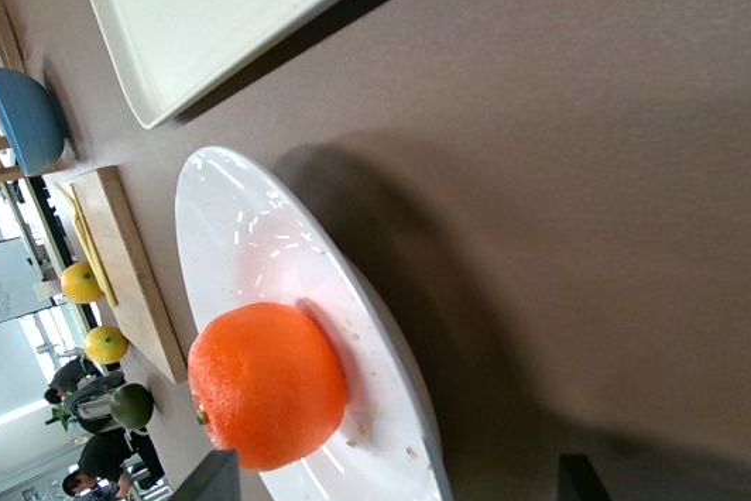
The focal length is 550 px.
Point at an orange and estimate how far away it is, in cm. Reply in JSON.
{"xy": [264, 380], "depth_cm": 21.1}
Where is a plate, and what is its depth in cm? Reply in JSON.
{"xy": [253, 243], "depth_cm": 24.0}
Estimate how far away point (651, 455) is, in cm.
13.1
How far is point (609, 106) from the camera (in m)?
0.110
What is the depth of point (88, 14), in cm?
40.8
